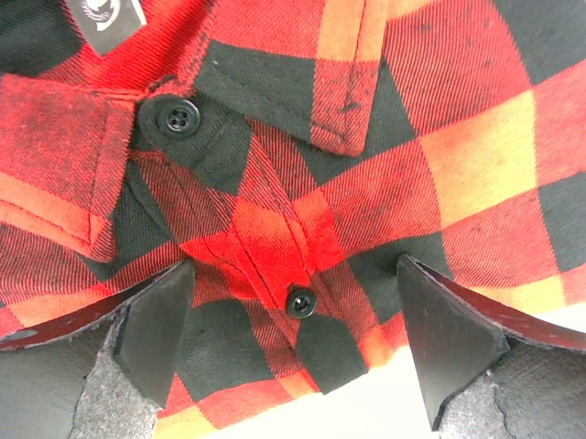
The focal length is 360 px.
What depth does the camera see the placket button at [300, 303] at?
About 0.150 meters from the camera.
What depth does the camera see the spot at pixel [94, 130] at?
About 0.124 meters from the camera.
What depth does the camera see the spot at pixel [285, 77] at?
About 0.121 meters from the camera.
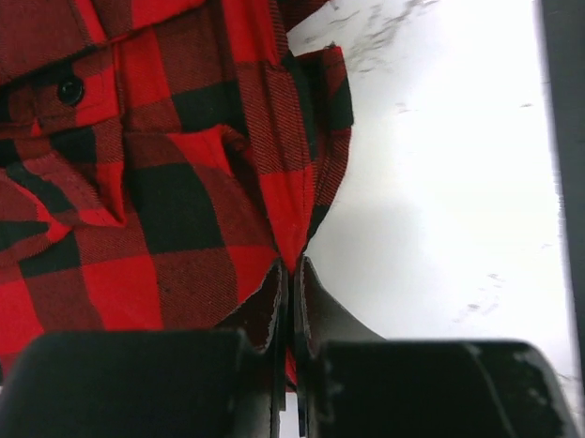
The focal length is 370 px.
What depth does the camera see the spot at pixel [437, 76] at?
About 0.130 meters from the camera.
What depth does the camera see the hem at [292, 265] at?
About 0.132 meters from the camera.
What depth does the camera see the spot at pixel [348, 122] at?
About 0.136 meters from the camera.
